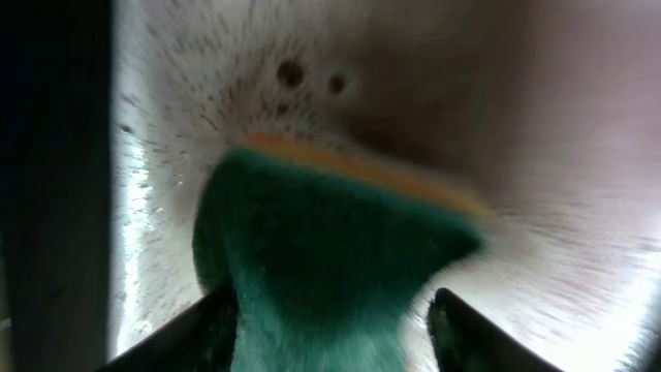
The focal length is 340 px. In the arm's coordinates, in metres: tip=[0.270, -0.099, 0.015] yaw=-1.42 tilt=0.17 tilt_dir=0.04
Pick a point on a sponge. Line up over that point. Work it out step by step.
Sponge: pixel (321, 248)
Where the gripper would land: (329, 305)
Gap right in the picture ≈ -0.002 m
Gap up in the picture ≈ 0.019 m
Picture right, in the arm's axes = (cos(yaw), sin(yaw)) = (cos(-1.42), sin(-1.42)) = (0.150, -0.989)
Picture up, in the arm's axes = (-sin(yaw), cos(yaw)) = (0.989, 0.150)
Move = gap right * picture right + gap up * picture up = -0.002 * (0.150, -0.989) + 0.019 * (0.989, 0.150) = (0.018, 0.005) m
New position = tip + move = (0.270, -0.099) + (0.018, 0.005) = (0.288, -0.094) m
Length of the move = sqrt(0.018^2 + 0.005^2) = 0.019 m
Lined up to begin with (within 0.02 m)? 0.019 < 0.02, so yes
